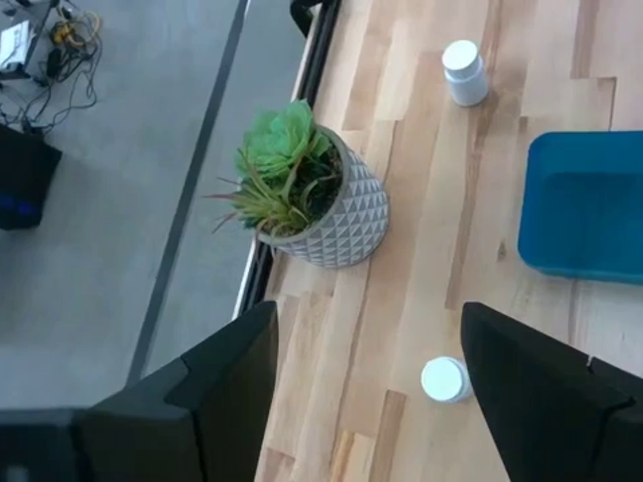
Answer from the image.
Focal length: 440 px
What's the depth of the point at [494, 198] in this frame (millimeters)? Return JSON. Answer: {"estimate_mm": 463}
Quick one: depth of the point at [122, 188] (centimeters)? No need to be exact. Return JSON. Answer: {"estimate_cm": 215}
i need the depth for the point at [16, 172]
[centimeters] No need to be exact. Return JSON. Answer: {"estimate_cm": 227}
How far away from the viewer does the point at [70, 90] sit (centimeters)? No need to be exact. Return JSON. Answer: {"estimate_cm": 261}
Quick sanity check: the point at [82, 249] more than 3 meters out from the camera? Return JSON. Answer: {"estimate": false}
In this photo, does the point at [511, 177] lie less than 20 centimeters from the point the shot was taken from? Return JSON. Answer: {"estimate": false}
